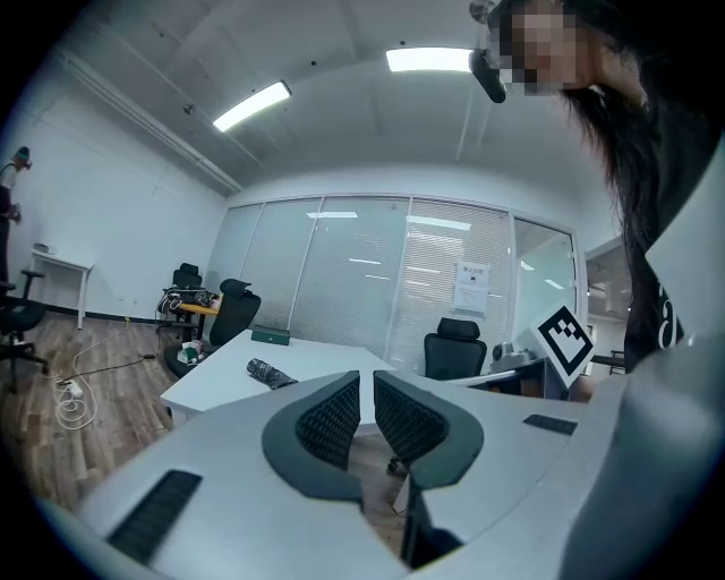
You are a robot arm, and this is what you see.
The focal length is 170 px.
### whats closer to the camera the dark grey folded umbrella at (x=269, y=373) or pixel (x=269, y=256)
dark grey folded umbrella at (x=269, y=373)

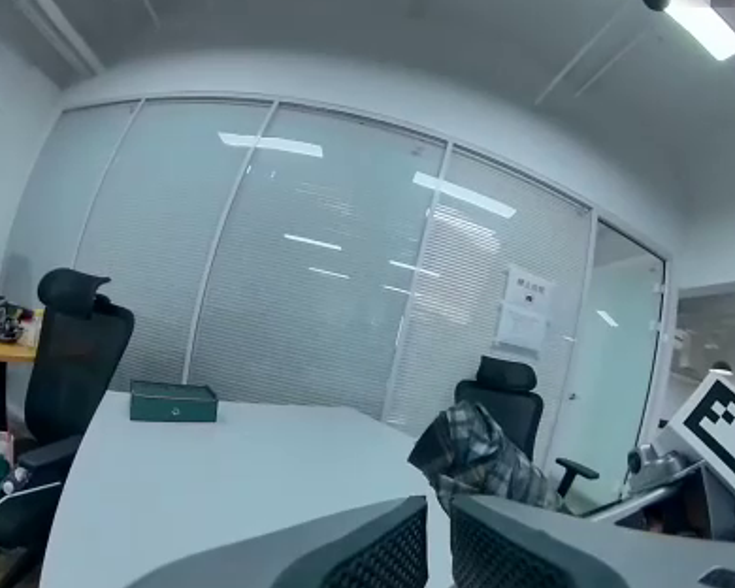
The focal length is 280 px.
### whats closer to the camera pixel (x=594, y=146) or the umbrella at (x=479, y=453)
umbrella at (x=479, y=453)

